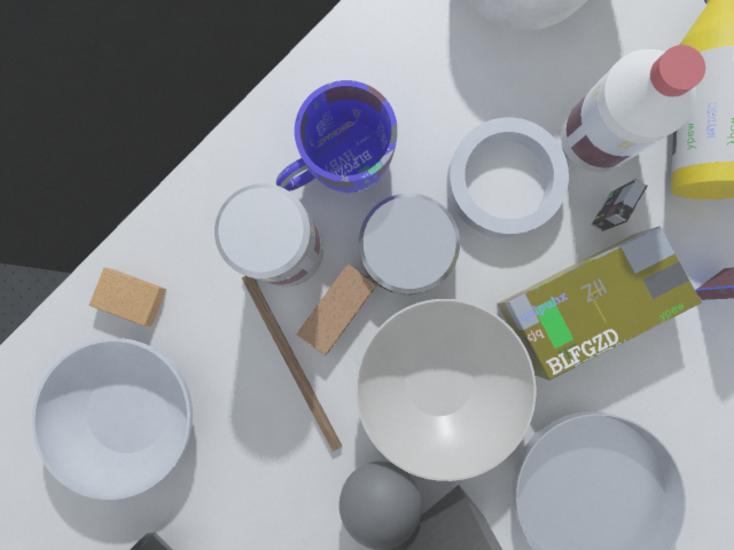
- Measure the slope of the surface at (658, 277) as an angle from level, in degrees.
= 0
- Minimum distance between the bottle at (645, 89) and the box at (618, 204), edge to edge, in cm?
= 1.9
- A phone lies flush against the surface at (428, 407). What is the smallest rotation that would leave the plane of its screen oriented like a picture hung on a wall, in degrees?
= 89
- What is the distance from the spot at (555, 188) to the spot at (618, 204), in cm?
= 5.2
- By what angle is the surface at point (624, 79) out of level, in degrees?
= 55
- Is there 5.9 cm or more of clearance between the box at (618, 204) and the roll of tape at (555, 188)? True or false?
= False.
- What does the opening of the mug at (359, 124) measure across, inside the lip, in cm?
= 7.2
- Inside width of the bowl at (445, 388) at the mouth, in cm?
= 13.9
